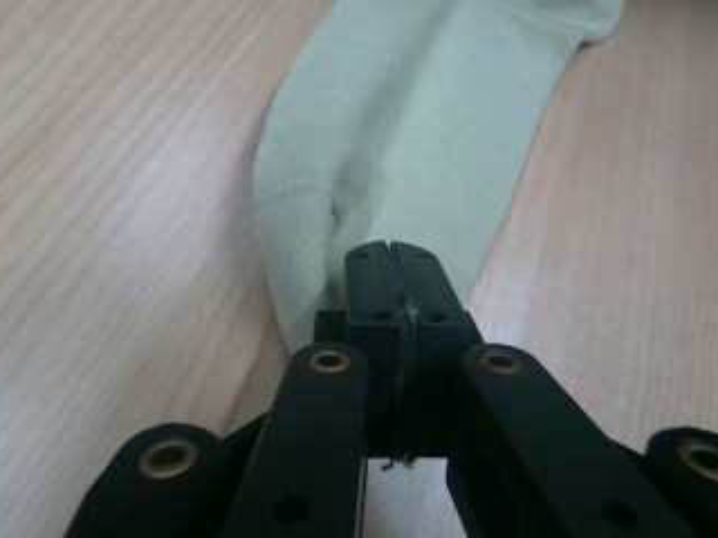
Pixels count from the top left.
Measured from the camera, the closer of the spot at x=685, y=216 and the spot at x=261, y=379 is the spot at x=261, y=379.
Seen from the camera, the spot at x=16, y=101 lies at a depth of 0.120 m.
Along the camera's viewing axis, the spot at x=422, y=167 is 0.133 m out.
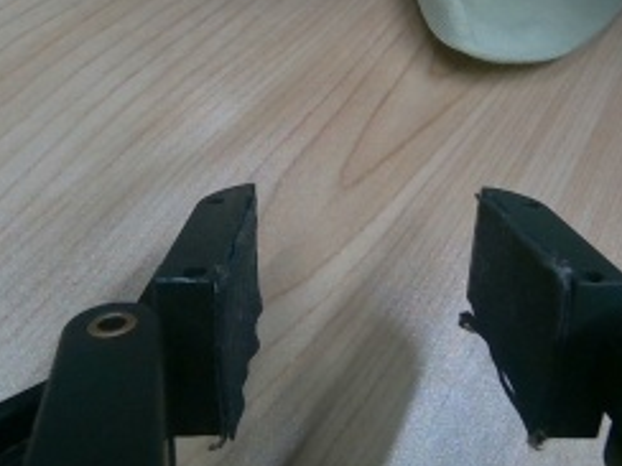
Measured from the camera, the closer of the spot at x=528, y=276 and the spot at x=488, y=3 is the spot at x=528, y=276.
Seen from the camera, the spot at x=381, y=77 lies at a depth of 0.153 m.
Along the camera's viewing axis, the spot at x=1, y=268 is 0.106 m out.
